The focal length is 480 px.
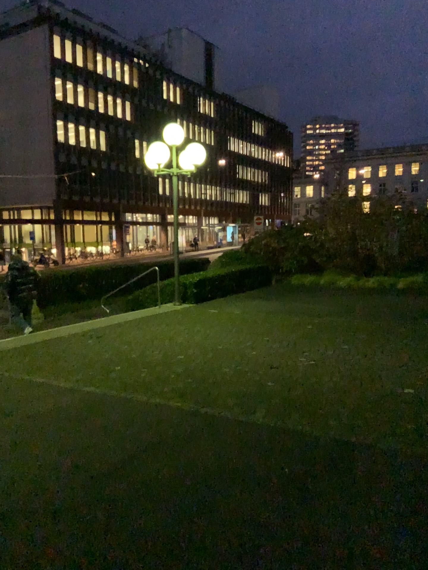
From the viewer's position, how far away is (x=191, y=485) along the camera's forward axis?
3082 millimetres

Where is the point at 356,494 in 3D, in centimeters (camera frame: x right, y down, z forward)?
(88, 132, 291)

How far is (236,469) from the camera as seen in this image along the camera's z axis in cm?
327

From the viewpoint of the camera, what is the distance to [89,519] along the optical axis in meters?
2.75

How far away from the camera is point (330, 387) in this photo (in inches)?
191

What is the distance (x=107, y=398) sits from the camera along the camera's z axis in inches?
188

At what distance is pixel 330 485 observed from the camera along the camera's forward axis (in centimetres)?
303

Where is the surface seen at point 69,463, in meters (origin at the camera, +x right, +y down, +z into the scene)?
(-1.04, 1.33, 3.43)

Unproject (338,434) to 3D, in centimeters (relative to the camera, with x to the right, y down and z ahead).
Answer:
(100, 124, 379)

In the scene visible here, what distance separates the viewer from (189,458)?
3.45 meters

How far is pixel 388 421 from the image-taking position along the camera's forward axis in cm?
403

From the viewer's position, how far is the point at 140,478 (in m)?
3.19

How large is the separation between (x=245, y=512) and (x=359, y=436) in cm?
136

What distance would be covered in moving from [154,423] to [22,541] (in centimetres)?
165
